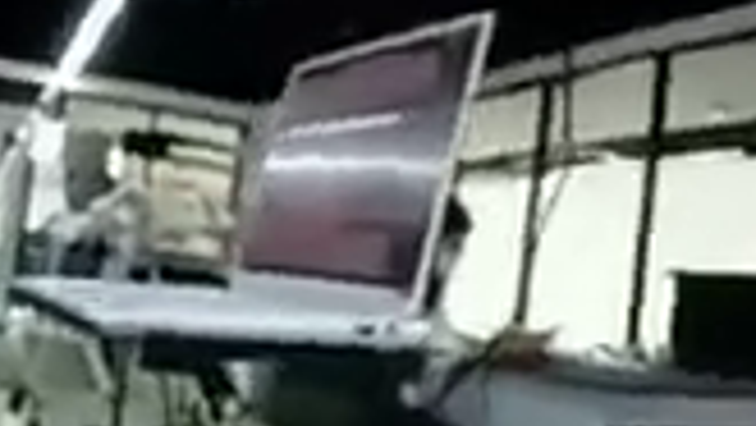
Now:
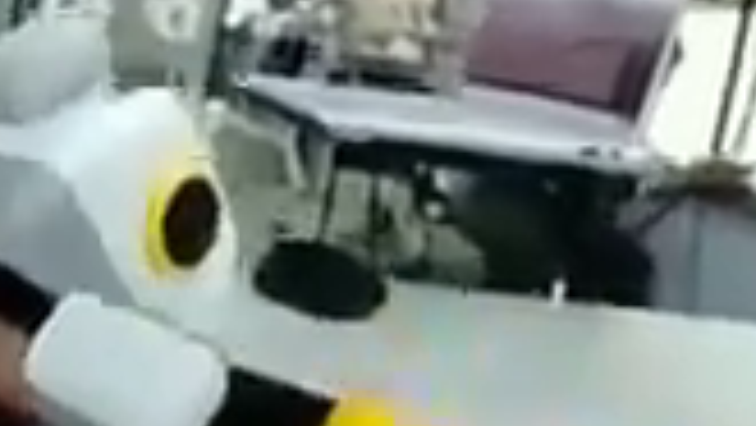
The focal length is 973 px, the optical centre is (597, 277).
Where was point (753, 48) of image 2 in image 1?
[545, 214]
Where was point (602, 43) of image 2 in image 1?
[376, 219]
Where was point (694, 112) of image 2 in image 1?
[492, 285]
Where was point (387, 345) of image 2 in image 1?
out of view
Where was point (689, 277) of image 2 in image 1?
out of view
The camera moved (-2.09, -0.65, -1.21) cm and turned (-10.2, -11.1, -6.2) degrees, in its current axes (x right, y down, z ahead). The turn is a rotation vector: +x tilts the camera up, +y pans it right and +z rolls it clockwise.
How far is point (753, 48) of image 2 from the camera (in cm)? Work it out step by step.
In image 1: (545, 214)
Lens distortion: small
With the camera's turn undone = (545, 214) rotated by (10.2, 11.1, 6.2) degrees = (753, 39)
Shift in y = 39 - 48 = -9 px, too small to triangulate
Estimated depth ≈ 531.6 cm
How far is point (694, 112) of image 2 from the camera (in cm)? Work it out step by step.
In image 1: (492, 285)
Lens distortion: small
With the camera's turn undone = (492, 285) rotated by (10.2, 11.1, 6.2) degrees = (690, 109)
Shift in x = 690 - 694 = -4 px, too small to triangulate
Estimated depth ≈ 571.5 cm
